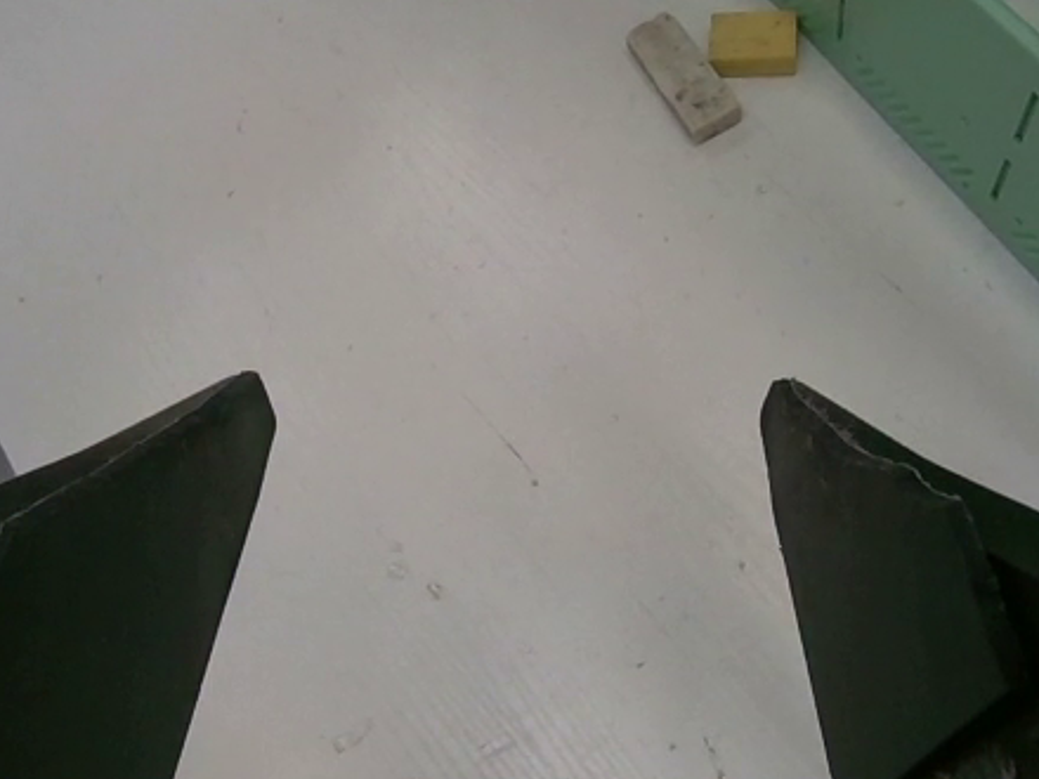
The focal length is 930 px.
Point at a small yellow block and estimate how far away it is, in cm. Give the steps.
Location: (754, 43)
Opposite edges: (709, 44), (796, 44)
Span in pixels = 796 - 709 = 87 px
Real span ≈ 3.2 cm
Depth = focal length · real span / span in pixels = 930 · 3.2 / 87 = 34.2 cm
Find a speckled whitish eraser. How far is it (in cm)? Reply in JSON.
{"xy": [690, 86], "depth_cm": 34.4}
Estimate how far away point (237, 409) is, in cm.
13.9
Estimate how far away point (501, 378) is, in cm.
32.9
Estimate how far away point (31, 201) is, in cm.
41.5
